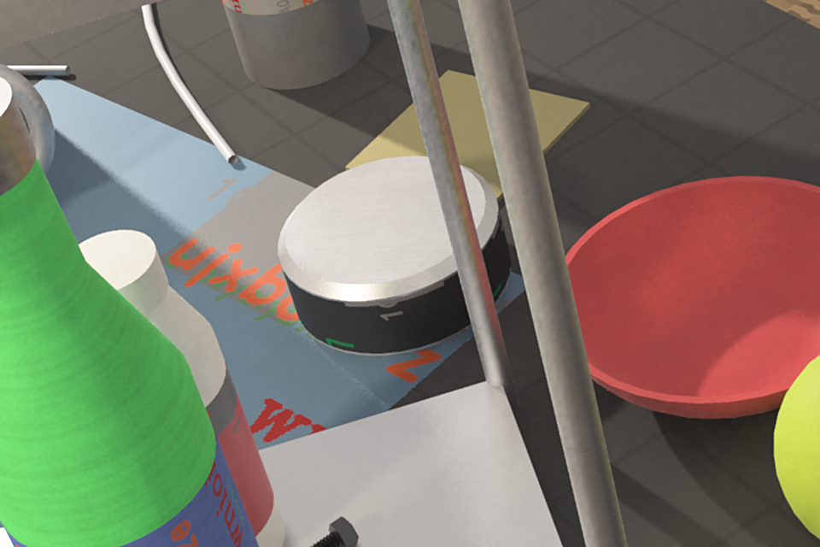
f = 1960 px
camera-to-bowl at x=703, y=296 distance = 0.708 meters.
the can at x=385, y=258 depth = 0.715 meters.
point x=442, y=205 depth from viewpoint = 0.633 meters.
Distance (the can at x=385, y=258, the bowl at x=703, y=296) = 0.116 meters.
point x=54, y=489 camera distance = 0.478 meters.
point x=649, y=223 distance from lens = 0.717 meters.
point x=437, y=173 z distance from camera = 0.624 meters.
foreground pick, point x=148, y=480 vs point x=624, y=502 = Point x=148, y=480.
